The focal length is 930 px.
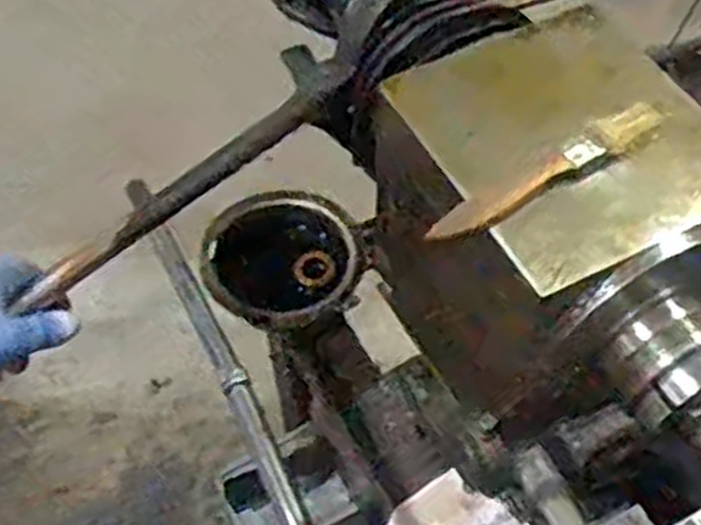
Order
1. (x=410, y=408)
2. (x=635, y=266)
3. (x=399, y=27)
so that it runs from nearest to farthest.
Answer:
1. (x=635, y=266)
2. (x=399, y=27)
3. (x=410, y=408)

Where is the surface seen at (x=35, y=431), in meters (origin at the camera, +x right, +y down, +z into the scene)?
(-0.514, 0.277, 1.538)

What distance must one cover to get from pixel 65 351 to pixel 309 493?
36.55 inches

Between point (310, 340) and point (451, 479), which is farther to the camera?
point (310, 340)

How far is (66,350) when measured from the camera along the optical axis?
1572mm

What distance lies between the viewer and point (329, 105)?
0.670m

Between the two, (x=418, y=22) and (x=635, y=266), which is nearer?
(x=635, y=266)

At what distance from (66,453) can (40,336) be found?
1.038 m

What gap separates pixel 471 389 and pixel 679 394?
11.77 inches

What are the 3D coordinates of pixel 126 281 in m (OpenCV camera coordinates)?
(-0.383, 0.033, 1.602)

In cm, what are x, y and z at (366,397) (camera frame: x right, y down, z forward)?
(1.3, 11.3, 77.8)

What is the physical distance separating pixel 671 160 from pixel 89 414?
1.250 metres

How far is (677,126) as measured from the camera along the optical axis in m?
0.517

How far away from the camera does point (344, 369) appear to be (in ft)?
2.567

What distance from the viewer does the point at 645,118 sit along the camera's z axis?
1.680ft

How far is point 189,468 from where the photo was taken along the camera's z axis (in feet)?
4.887

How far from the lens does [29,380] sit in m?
1.554

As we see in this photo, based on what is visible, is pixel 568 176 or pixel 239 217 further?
pixel 239 217

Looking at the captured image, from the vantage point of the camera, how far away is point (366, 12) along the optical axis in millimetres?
651

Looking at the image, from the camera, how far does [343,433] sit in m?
0.776

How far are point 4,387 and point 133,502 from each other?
0.949 feet

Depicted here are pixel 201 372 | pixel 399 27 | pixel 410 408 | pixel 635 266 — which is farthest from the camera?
pixel 201 372

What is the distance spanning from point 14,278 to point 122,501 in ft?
3.252
